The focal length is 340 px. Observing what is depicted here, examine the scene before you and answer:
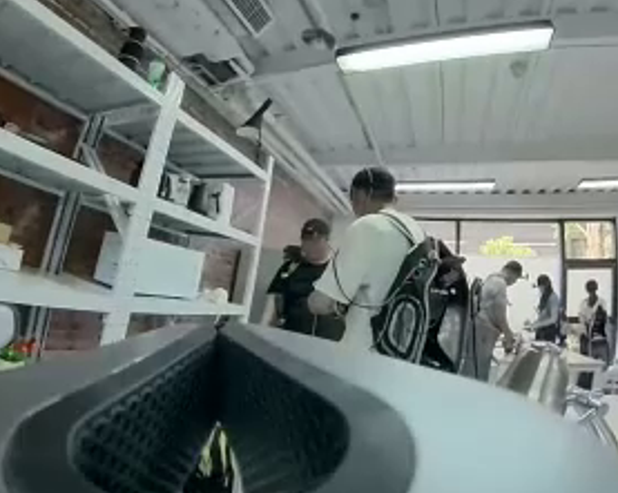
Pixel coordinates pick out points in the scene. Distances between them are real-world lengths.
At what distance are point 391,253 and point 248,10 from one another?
1.45 m

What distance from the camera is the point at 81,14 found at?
4.009 feet

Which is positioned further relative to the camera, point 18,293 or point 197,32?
point 197,32

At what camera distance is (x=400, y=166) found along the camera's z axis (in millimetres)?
3715

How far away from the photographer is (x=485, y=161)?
132.75 inches

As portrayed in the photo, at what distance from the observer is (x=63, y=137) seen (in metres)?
1.30

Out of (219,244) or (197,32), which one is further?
(219,244)

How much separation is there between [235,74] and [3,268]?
1.80 meters

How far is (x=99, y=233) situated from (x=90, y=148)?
47.7cm

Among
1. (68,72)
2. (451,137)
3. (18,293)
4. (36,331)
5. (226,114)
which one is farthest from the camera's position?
(451,137)

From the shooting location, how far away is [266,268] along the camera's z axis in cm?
286.5

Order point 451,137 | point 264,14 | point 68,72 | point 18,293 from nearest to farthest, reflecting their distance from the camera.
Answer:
1. point 18,293
2. point 68,72
3. point 264,14
4. point 451,137

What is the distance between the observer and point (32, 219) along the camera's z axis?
124.1 centimetres

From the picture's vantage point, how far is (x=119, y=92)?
1.11 meters

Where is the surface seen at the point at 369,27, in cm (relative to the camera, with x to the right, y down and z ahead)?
(46.0, -138.4, 192.4)

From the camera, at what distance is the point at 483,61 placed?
2132mm

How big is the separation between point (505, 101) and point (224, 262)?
2.74 metres

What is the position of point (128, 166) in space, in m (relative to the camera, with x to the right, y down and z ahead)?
(-1.041, -0.434, 1.722)

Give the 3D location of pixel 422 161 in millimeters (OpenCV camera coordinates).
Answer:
(1251, -863, 3595)

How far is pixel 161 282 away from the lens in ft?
4.75

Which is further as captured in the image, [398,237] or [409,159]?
[409,159]

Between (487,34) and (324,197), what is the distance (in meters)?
3.27

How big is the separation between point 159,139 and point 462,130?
3.01 m
